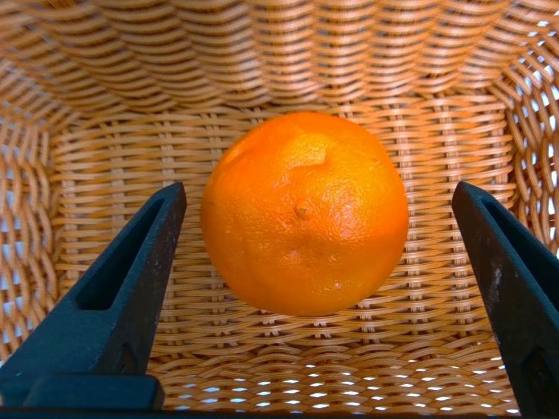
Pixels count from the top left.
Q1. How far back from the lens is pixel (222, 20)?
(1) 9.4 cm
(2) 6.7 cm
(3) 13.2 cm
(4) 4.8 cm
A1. (3)

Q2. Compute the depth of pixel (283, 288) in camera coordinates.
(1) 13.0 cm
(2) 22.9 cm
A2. (1)

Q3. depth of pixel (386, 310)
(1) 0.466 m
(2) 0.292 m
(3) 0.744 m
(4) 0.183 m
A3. (4)

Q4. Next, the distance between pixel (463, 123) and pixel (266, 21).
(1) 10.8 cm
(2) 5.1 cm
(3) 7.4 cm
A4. (1)

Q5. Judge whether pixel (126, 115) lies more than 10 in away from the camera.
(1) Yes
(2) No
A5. (2)

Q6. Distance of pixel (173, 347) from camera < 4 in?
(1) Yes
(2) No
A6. (2)

